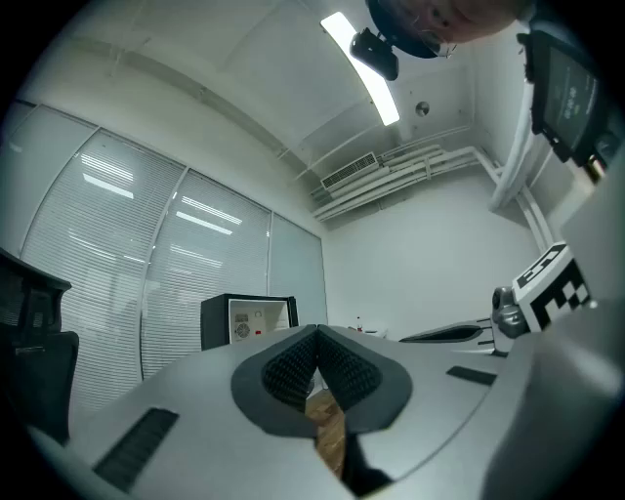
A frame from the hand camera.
Give me the depth of the fridge seen at 247,320.
Answer:
Approximately 0.82 m.
Guess how far the surface at 375,149 is from the lens.
Answer:
Approximately 2.07 m.
distance from camera to the surface at 338,319?
Answer:
Approximately 2.20 m.
Work out whether the surface at 443,301 or the surface at 348,191 is the more distant one.
Answer:
The surface at 348,191.
the surface at 387,336 further than 3 m from cam
Answer:
No.
depth from camera for the surface at 406,145
Answer:
Approximately 1.72 m.
